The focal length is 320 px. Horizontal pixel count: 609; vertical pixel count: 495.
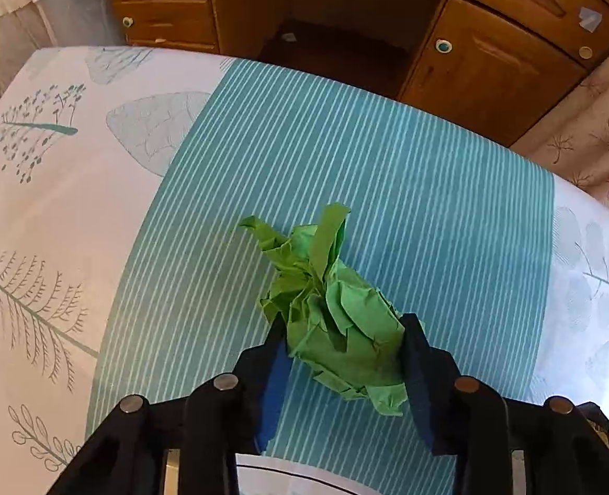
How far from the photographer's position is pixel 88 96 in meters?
0.174

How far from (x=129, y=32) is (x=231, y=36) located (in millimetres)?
325

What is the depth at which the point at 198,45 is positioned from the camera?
28.36 inches

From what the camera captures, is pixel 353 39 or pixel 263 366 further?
pixel 353 39

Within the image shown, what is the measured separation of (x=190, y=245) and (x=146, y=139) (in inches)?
2.87

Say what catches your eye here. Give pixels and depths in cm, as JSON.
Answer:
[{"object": "green paper wad", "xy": [338, 307], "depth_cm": 10.7}, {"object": "cloth-covered table", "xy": [81, 213], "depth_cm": 15.4}]

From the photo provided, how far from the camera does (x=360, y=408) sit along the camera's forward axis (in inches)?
5.34

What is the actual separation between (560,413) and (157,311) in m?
0.163

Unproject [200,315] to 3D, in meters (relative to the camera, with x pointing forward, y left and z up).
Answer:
(0.144, 0.050, -0.032)

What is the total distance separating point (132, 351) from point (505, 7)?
68.4 centimetres

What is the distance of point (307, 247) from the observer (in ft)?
0.412

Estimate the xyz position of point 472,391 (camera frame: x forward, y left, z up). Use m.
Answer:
(0.069, -0.042, -0.037)

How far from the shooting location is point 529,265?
15.5 centimetres

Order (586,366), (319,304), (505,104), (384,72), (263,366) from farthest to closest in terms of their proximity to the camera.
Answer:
(384,72), (505,104), (586,366), (319,304), (263,366)

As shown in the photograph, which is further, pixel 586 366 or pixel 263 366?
pixel 586 366

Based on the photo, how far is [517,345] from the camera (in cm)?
14.4

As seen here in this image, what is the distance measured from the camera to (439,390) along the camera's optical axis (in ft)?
0.241

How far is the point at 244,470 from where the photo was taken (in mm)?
126
